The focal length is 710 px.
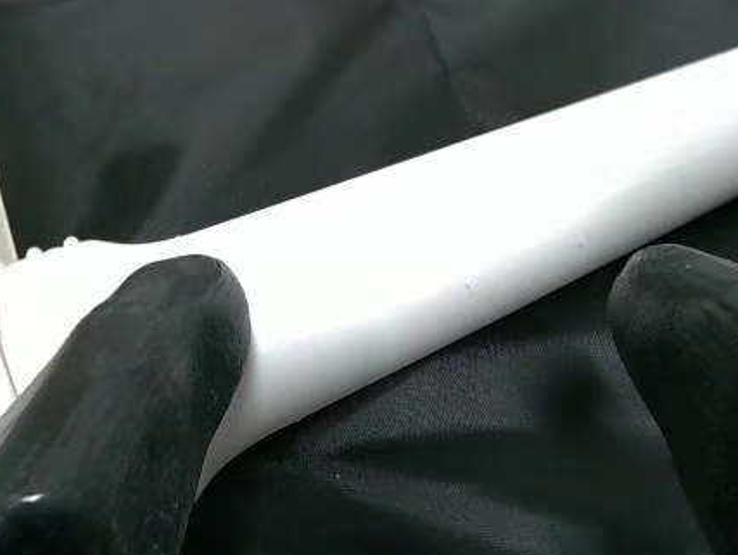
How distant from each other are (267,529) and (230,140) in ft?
0.327

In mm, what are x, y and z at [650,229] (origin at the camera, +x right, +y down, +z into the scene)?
(55, -10, 136)

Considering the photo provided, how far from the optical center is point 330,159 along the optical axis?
0.170 meters

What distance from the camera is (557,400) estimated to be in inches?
4.83

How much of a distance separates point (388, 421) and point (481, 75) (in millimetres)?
111

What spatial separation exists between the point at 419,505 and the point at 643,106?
0.090 metres

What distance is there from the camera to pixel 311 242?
4.60 inches

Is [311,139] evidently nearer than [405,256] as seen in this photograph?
No

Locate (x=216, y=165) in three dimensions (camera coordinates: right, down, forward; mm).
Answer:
(-37, -28, 171)

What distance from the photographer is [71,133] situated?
0.178 meters

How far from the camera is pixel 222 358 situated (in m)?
0.086

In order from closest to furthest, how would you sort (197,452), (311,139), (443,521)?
(197,452) → (443,521) → (311,139)

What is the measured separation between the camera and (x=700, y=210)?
0.142 m

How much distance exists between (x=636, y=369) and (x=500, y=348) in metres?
0.037

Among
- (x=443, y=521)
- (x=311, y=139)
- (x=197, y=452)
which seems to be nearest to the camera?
(x=197, y=452)

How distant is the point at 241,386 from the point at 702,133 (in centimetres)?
10.0

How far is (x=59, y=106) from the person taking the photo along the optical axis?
187 millimetres

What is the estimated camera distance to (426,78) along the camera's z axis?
0.191m

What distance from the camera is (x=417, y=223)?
120 millimetres

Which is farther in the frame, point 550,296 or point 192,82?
point 192,82

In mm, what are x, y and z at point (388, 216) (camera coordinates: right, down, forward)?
(3, -11, 121)
